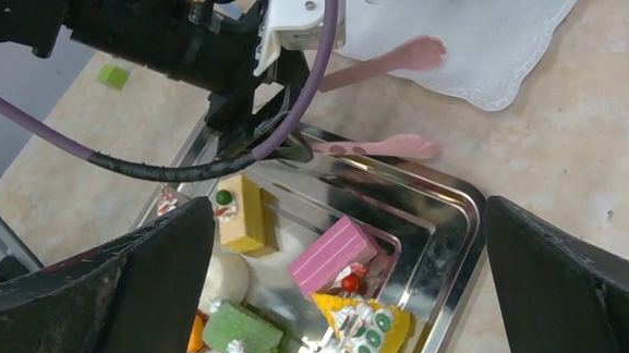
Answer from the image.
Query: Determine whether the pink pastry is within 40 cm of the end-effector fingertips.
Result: yep
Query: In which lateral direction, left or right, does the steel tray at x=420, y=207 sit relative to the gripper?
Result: right
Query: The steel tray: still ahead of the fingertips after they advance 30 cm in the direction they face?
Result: nope
